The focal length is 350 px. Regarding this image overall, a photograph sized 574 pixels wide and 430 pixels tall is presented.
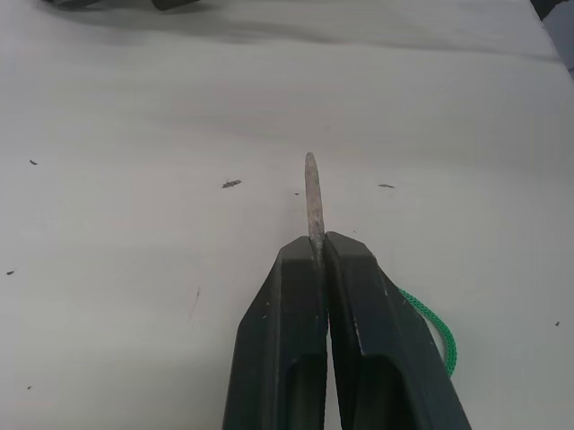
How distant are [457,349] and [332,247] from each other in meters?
0.06

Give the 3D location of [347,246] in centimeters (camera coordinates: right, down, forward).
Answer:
(1.4, 0.8, 8.3)

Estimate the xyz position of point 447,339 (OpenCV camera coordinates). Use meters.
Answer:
(0.050, 0.039, 0.108)

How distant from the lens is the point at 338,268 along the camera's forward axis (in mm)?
75

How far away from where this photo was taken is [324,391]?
2.46 inches

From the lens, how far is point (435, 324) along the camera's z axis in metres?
0.11

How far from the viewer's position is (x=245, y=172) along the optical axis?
0.14 m

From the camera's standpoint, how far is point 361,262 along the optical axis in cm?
7.5

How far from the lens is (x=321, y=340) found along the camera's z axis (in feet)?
0.20

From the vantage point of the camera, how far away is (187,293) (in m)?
0.12

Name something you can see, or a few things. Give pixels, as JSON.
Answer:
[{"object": "lace", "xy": [310, 201]}]

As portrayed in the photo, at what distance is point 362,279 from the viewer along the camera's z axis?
0.232ft

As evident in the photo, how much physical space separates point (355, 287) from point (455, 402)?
0.03m
